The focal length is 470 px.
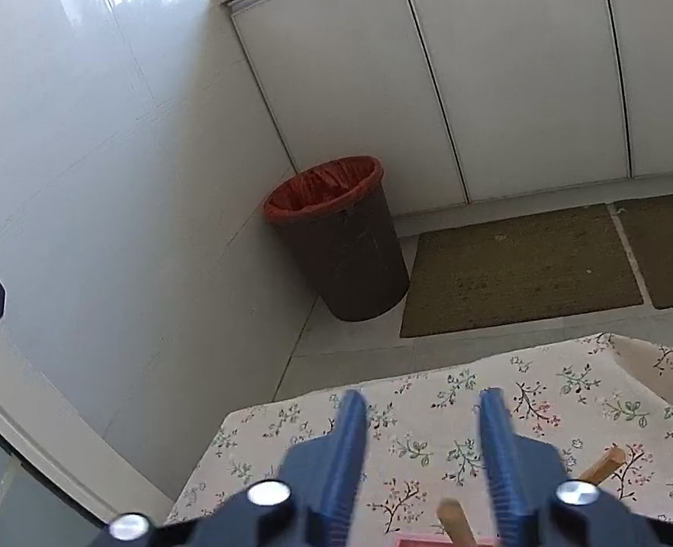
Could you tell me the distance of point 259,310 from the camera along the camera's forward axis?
97.6 cm

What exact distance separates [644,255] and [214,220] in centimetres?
88.2

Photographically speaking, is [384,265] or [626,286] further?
[384,265]

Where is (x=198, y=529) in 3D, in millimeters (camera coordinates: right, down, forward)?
(-28, 47, 76)

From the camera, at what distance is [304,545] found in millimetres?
72

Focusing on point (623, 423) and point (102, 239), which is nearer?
point (623, 423)

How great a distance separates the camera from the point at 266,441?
0.509 metres

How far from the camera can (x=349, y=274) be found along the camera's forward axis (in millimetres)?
987

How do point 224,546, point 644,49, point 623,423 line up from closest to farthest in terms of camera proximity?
point 224,546, point 623,423, point 644,49

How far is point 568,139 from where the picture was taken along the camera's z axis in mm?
929

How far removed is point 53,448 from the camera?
391 mm

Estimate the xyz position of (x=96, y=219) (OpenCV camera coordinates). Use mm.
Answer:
(-360, -81, 631)

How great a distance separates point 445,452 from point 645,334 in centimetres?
53.2

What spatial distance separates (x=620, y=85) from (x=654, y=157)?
20.3 centimetres

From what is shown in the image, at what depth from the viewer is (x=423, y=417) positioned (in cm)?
44.1

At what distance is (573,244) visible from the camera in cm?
96.0

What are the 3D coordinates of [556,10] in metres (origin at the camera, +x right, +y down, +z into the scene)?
(0.415, -0.540, 0.762)

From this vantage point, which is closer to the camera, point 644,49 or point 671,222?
point 644,49

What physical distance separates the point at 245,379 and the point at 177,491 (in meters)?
0.275

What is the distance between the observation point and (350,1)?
34.56 inches

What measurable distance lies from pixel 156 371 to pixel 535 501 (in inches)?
28.03

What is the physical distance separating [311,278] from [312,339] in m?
0.141

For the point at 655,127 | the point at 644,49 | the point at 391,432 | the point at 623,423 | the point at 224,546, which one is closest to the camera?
the point at 224,546
